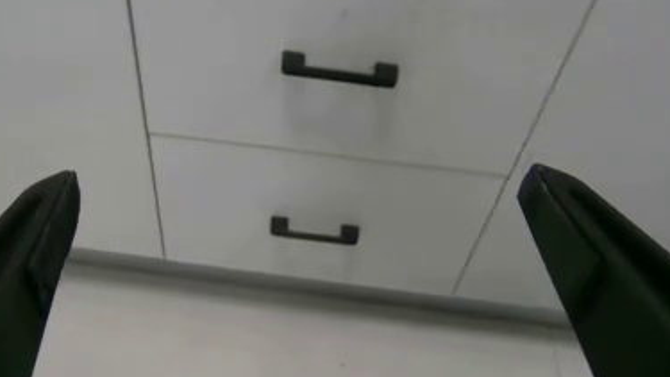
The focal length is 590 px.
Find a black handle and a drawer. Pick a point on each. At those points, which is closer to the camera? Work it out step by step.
Black handle: at (385, 72), depth ~ 51.4 cm
Drawer: at (417, 208), depth ~ 64.3 cm
Depths: 51.4 < 64.3
Answer: black handle
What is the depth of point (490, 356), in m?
0.810
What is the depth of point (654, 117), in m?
0.528
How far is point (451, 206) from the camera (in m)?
0.635
